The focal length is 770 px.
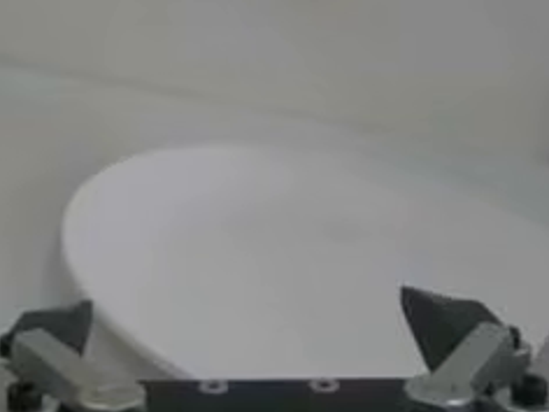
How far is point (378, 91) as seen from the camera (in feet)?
2.418

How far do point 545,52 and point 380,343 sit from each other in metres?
0.447

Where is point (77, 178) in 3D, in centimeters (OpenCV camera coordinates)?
(-13.3, -1.9, 50.9)

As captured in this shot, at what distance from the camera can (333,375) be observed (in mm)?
349

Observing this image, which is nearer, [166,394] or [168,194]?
[166,394]

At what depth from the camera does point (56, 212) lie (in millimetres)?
456

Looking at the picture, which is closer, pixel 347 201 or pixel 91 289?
pixel 91 289

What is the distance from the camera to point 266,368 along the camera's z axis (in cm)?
34.1

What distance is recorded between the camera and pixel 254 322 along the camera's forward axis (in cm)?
37.6

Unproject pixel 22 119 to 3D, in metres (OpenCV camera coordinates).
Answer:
(-0.199, -0.068, 0.588)

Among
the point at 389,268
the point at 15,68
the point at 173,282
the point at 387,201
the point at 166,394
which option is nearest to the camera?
the point at 166,394

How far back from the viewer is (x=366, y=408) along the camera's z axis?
0.538 feet

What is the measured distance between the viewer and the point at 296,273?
433 millimetres

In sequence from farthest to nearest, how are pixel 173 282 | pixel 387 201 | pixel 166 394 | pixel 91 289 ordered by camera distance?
pixel 387 201 → pixel 173 282 → pixel 91 289 → pixel 166 394

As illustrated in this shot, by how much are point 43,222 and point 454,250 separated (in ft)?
0.820

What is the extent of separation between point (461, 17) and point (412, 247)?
313 mm

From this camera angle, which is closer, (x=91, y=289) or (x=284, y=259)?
(x=91, y=289)

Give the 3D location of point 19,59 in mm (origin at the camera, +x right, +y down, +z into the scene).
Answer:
(-248, -142, 720)

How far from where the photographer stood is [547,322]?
42.3 centimetres

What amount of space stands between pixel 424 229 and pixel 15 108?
1.120ft

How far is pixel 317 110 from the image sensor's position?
74.1 cm

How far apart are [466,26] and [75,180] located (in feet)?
1.320

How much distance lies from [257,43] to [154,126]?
14.7cm
